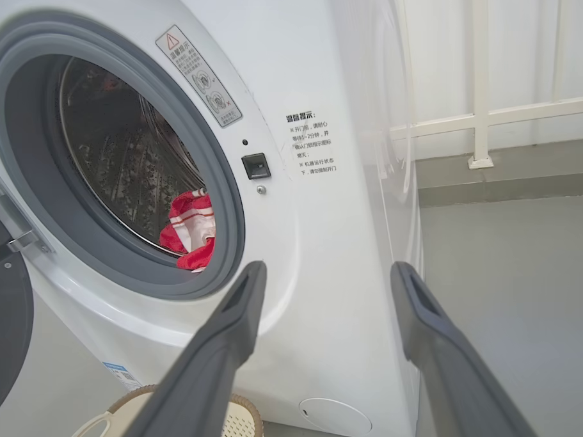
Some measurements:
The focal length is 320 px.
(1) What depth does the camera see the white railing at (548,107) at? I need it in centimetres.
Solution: 72.1
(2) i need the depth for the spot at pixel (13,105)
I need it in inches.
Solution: 13.5
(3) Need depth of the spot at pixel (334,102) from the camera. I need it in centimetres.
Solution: 19.0
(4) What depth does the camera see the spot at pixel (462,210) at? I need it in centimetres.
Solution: 81.8
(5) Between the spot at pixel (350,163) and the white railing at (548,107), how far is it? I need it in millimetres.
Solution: 828
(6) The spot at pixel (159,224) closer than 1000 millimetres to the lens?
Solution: Yes
